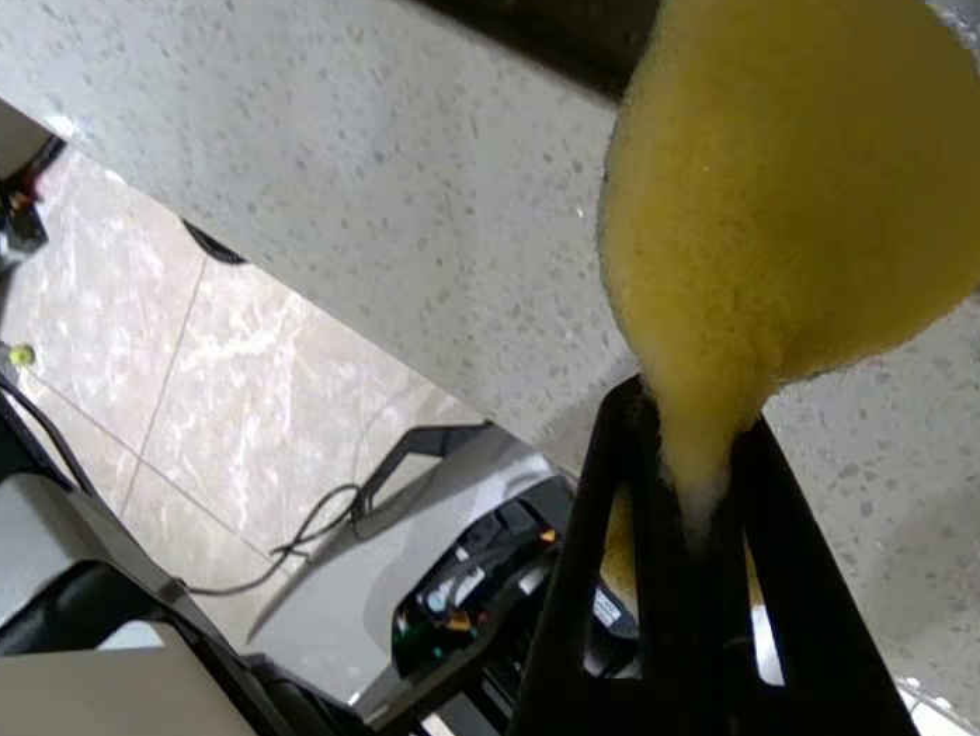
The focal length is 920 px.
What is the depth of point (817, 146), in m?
0.10
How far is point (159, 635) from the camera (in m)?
0.39
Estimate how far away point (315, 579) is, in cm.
114.8
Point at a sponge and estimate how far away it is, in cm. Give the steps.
Pixel: (798, 202)
Edges: (632, 78), (881, 353)
Span in the image = √((881 − 632)² + (353 − 78)²) = 371 px
Physical span ≈ 4.5 cm
Distance = focal length × physical span / span in the image = 920 × 4.5 / 371 = 11.2 cm
